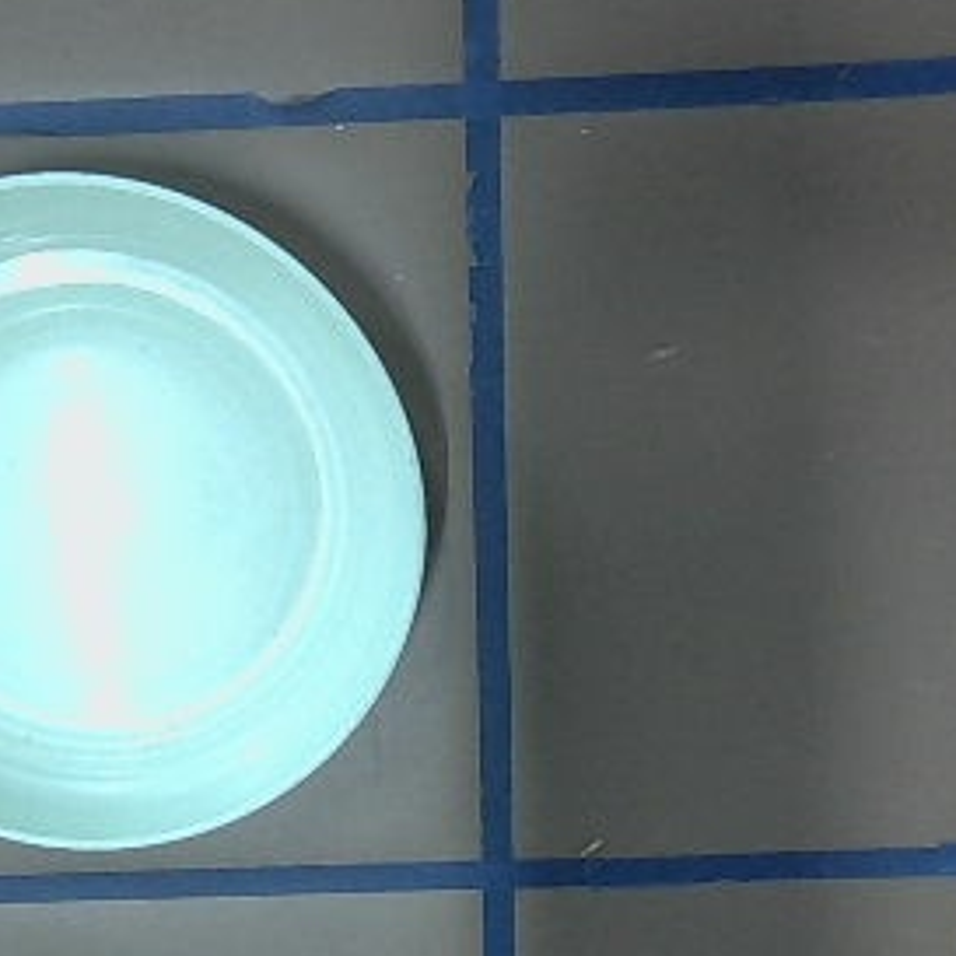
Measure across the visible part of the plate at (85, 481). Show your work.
Actual size ≈ 19.5 cm
Edge pixels: (78, 176), (78, 845)
Size in the image = 845 − 176 = 669 px
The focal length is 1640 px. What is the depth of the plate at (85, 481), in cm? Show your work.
Depth = focal length × actual size ÷ size in the image = 1640 × 19.5 ÷ 669 = 47.8 cm
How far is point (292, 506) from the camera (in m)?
0.478
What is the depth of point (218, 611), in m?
0.488
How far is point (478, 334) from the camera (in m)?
0.473
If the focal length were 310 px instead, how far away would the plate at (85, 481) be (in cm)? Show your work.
Depth = focal length × actual size ÷ size in the image = 310 × 19.5 ÷ 669 = 9.0 cm
